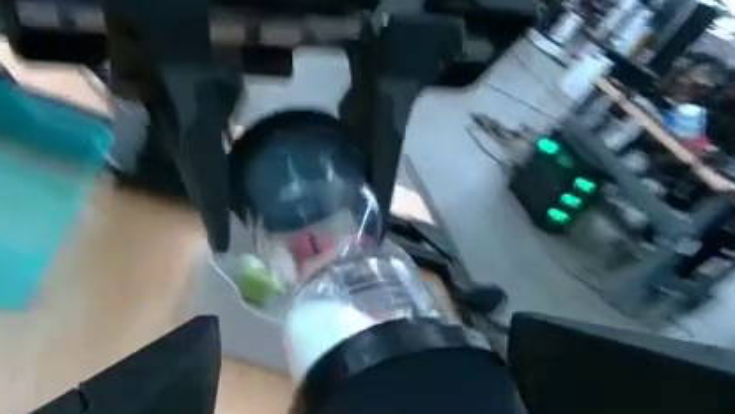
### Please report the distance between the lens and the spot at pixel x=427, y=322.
Roughly 10.5 centimetres.

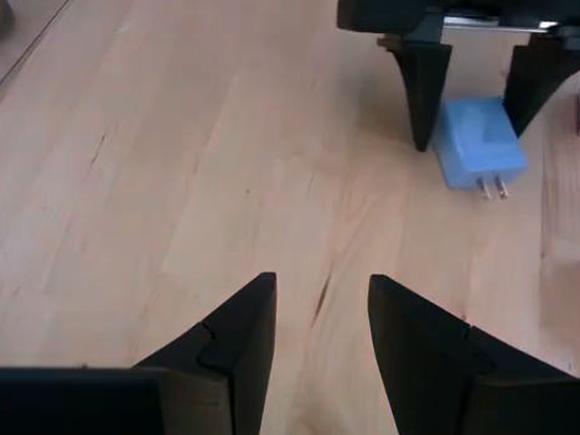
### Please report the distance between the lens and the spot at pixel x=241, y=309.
Roughly 8.1 centimetres.

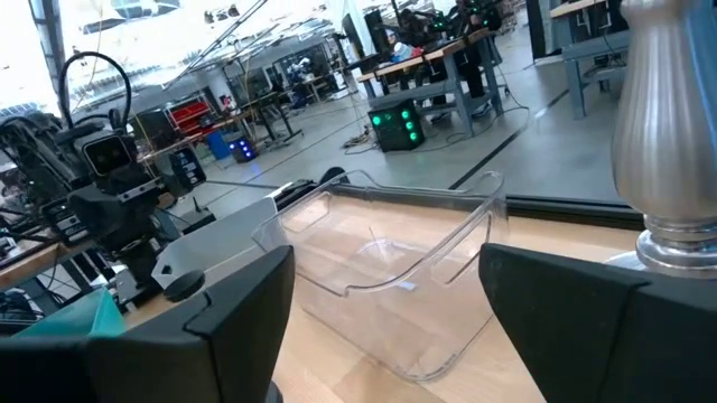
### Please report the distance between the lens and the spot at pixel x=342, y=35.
Roughly 377.9 centimetres.

